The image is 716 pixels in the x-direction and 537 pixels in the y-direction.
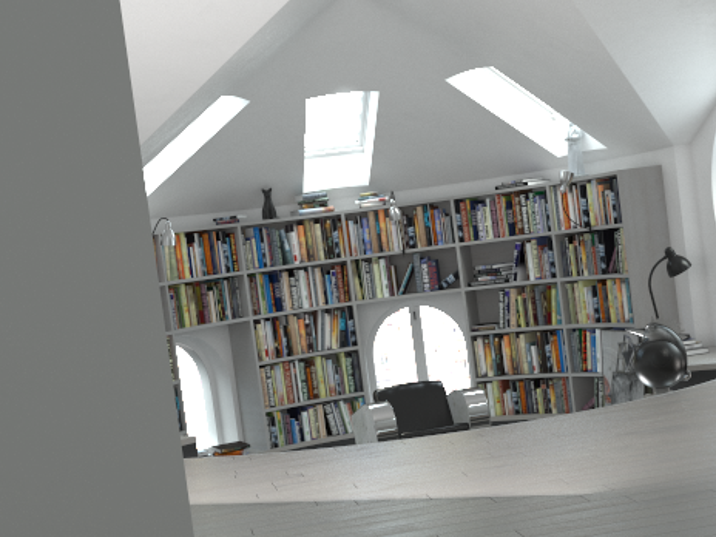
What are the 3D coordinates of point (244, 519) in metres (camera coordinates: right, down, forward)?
(-0.47, 1.03, 5.61)

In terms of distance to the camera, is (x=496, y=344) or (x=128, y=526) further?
(x=496, y=344)

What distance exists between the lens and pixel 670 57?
28.4ft

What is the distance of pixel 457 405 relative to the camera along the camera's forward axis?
960 centimetres

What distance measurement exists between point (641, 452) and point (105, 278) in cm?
335

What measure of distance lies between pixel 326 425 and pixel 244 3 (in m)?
5.13

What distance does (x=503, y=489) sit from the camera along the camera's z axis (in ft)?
18.1

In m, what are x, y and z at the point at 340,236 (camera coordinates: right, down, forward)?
(-0.15, -0.26, 11.61)

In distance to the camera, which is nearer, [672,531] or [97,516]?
[97,516]

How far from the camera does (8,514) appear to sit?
322cm

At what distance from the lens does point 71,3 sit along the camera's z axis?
10.6 ft

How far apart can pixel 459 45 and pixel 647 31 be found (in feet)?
6.24

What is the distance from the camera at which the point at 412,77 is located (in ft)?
34.7

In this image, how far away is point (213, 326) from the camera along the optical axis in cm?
1094

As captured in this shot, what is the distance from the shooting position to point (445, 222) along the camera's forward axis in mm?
11517

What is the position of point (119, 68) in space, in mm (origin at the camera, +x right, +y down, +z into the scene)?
(-562, -470, 3263)

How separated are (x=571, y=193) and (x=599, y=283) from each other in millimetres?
743

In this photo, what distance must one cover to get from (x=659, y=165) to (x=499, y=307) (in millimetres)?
2149

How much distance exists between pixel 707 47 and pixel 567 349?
10.3 feet

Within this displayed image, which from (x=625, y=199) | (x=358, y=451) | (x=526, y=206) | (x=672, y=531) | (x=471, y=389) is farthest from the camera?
(x=526, y=206)

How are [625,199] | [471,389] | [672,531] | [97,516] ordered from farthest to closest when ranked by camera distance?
[625,199] > [471,389] > [672,531] > [97,516]

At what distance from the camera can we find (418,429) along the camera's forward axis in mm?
9688

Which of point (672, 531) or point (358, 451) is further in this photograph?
point (358, 451)
